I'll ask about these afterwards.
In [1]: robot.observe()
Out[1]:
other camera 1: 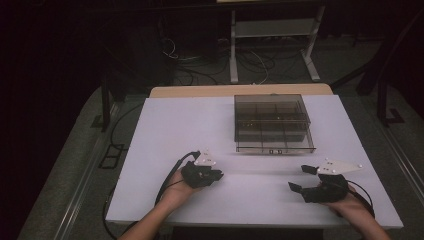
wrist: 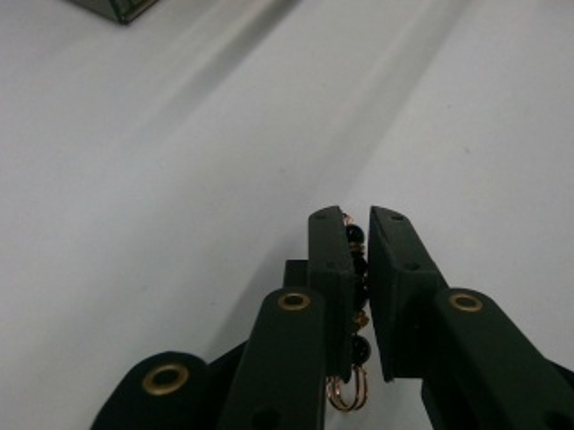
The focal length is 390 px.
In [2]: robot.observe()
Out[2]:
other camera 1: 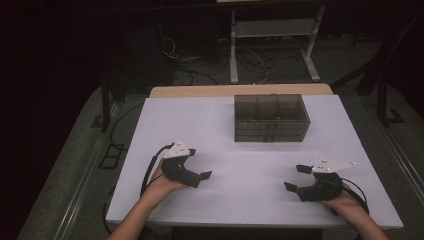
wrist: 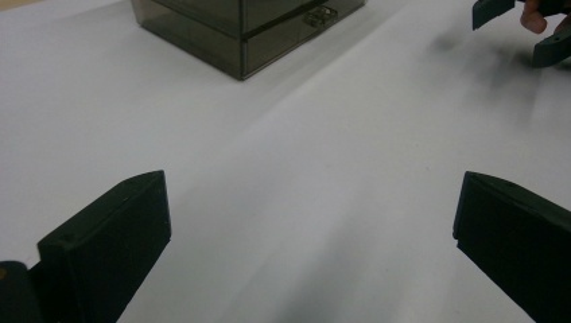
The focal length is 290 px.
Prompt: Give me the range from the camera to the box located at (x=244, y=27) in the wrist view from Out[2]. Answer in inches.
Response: 8.1 in

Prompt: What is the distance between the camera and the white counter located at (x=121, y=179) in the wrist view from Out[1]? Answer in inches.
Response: 5.7 in

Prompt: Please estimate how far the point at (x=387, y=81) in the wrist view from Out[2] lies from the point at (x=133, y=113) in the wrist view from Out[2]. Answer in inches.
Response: 8.3 in

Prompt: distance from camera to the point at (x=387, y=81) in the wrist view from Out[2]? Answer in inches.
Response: 10.3 in

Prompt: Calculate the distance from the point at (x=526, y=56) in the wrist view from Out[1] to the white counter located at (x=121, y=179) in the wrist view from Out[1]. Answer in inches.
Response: 6.9 in

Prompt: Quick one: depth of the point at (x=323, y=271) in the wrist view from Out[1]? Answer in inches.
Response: 3.1 in

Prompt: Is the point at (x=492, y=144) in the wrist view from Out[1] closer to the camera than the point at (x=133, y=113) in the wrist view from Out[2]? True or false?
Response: true

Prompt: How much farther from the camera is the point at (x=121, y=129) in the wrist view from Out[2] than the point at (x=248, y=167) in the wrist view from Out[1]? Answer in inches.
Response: 2.0 in

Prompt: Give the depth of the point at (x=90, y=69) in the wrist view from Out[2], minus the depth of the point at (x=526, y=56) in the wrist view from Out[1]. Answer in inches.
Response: 2.6 in

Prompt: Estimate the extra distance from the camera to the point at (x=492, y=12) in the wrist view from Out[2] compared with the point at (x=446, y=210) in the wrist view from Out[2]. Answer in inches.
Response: 3.4 in

